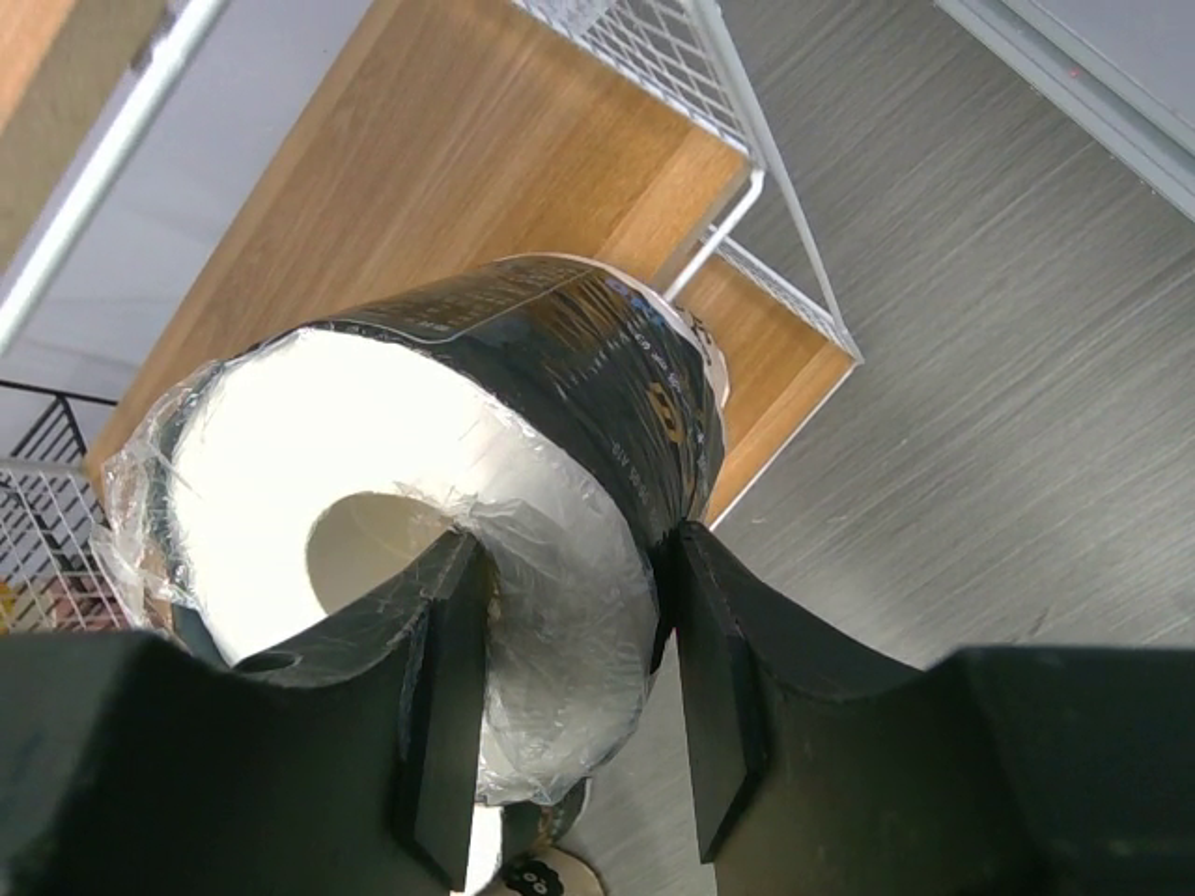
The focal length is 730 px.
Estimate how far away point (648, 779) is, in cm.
46.4
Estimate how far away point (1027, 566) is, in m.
0.393
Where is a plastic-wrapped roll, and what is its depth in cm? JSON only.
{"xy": [525, 402], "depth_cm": 10.9}
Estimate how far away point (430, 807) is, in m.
0.081
